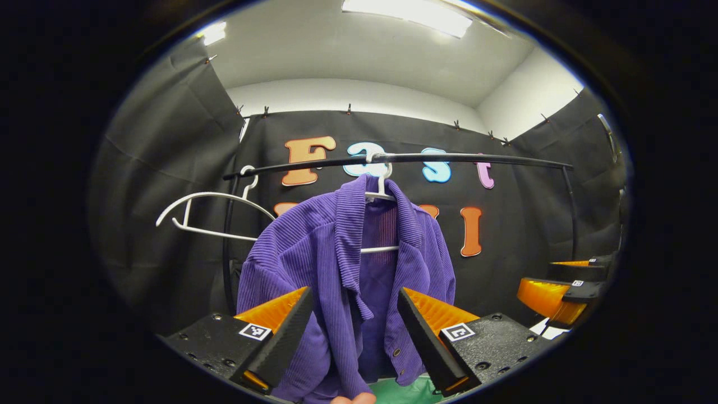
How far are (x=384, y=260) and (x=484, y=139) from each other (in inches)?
45.87

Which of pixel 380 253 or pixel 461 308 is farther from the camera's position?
pixel 461 308

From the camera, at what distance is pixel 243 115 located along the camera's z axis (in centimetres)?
89.5

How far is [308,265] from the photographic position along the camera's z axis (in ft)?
0.67

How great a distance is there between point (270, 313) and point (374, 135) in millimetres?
1025

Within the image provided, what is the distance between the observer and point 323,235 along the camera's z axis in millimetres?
211

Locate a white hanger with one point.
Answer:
(380, 193)

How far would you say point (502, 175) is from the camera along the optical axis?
78.9cm

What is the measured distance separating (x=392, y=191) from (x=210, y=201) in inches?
31.80

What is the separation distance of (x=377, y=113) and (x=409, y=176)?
20.99 inches

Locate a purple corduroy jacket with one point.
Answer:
[342,269]

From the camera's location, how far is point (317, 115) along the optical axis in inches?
37.81

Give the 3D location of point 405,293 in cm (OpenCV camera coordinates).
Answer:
(4.0, 8.6, 13.4)

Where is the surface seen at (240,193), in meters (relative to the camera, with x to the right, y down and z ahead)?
(-0.599, -0.063, 0.769)

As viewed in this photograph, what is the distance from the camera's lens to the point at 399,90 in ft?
5.54

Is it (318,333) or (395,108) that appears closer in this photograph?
(318,333)

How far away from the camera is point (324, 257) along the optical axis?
203mm

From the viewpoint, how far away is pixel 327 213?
224 millimetres

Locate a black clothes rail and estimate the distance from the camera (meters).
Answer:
[420,158], 0.302 meters

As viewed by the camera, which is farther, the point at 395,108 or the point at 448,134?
the point at 395,108
